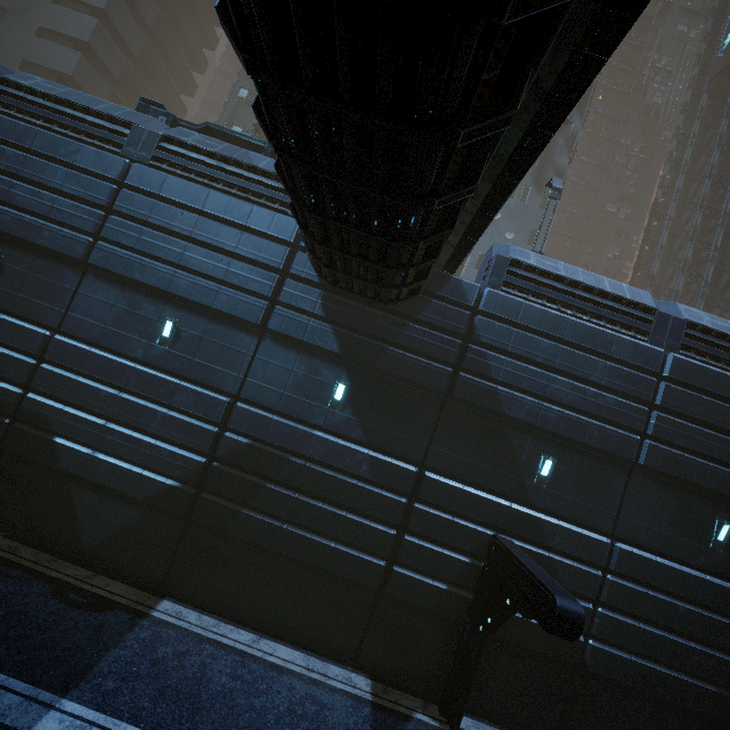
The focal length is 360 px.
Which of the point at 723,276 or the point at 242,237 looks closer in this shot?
the point at 242,237

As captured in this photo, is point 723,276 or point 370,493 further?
point 723,276

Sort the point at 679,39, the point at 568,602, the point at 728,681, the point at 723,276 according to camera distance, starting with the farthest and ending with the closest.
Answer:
the point at 679,39 > the point at 723,276 > the point at 728,681 > the point at 568,602

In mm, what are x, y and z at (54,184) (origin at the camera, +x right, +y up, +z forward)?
(-9893, 5754, 11617)

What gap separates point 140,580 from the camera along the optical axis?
10.6 meters

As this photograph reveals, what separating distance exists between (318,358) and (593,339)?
8510mm

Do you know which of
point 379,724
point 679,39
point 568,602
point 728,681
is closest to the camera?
point 568,602

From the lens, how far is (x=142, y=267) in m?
11.4

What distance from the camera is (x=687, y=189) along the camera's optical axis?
3712 centimetres

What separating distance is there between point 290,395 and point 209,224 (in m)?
5.99

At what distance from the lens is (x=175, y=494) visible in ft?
35.0

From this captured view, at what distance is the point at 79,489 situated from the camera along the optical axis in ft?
35.7

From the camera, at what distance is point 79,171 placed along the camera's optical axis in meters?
11.9

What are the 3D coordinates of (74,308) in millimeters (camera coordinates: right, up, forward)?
(-9090, 1768, 11430)

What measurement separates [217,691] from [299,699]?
6.45ft

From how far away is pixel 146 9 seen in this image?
103 feet

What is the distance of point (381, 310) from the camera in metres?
11.5

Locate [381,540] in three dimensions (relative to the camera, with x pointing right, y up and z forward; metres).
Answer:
(0.48, -5.08, 10.59)

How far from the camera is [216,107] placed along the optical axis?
6241 centimetres

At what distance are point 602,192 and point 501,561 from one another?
61873 mm

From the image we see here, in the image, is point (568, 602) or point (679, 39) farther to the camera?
point (679, 39)

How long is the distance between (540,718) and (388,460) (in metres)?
8.36

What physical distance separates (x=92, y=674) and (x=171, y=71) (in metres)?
49.2
